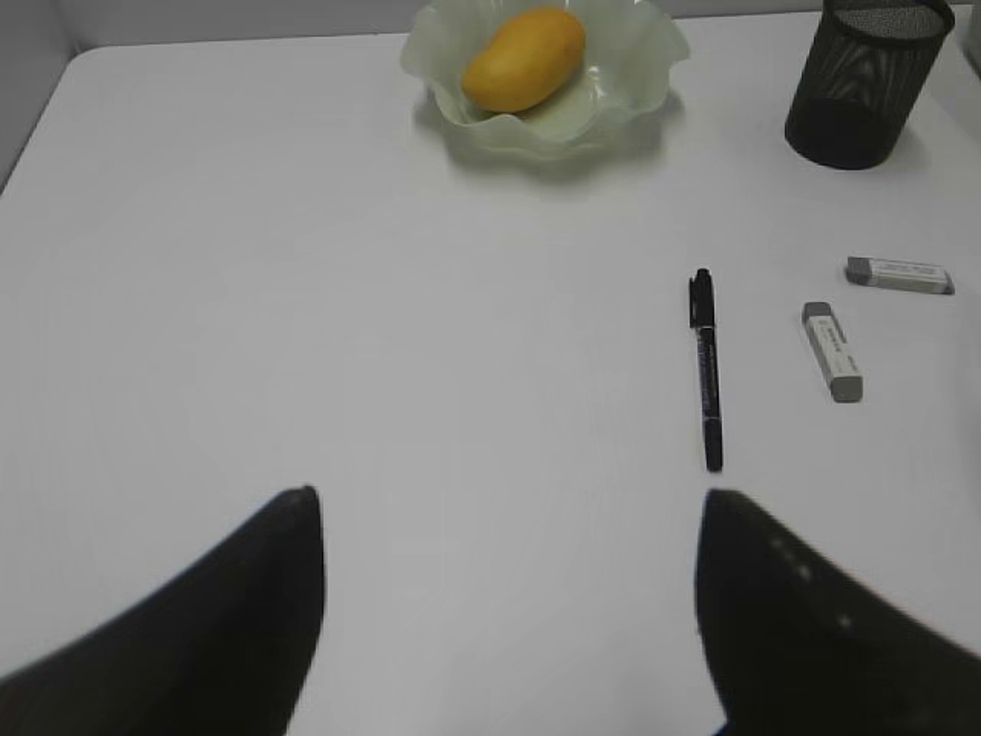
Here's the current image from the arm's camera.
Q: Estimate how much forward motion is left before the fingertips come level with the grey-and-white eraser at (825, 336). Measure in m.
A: 0.31
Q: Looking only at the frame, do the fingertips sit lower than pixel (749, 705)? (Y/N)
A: N
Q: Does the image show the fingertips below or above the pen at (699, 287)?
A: below
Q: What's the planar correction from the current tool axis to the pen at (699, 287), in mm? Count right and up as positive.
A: 124, -61
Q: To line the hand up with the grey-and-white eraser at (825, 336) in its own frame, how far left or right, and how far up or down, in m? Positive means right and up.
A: 0.19, -0.08
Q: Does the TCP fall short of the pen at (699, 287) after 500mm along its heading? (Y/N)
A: N
